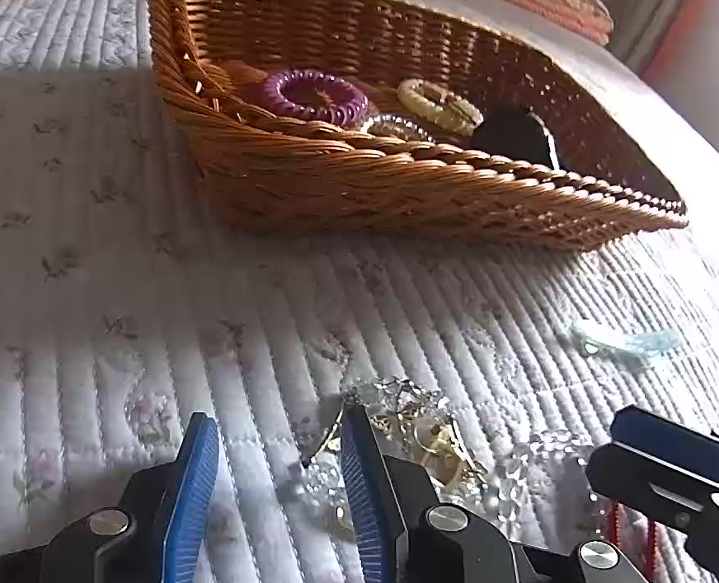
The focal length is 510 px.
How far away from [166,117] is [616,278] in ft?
0.892

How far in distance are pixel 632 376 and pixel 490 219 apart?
10.9cm

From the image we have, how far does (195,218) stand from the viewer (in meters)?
0.184

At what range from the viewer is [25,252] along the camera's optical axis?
0.143 m

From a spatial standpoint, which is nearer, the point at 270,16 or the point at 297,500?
the point at 297,500

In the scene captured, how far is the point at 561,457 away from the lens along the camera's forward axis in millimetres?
177

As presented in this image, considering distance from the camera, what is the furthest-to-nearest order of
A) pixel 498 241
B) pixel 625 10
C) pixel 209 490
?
pixel 625 10 > pixel 498 241 > pixel 209 490

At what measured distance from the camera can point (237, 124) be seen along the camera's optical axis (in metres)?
0.124

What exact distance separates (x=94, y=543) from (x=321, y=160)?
0.352 feet

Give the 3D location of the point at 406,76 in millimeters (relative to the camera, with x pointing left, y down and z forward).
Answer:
(-34, -139, 309)

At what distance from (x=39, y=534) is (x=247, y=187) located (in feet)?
0.395

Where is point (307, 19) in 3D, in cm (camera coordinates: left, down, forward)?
(2.6, -16.0, 26.6)

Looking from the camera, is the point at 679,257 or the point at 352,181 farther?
the point at 679,257

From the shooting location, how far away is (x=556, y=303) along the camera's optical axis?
0.241m

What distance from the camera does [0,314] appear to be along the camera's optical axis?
0.411 ft

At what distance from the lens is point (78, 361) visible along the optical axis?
0.421 feet

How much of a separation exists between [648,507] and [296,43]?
0.284 meters

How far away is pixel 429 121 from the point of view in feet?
0.871

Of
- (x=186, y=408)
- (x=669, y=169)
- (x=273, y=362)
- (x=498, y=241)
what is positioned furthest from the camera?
(x=669, y=169)

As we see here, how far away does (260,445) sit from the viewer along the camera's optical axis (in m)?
0.136

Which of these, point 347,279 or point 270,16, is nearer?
point 347,279

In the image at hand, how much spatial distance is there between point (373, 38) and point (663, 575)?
321mm

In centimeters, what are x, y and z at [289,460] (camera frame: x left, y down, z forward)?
(1.9, 4.8, 13.6)
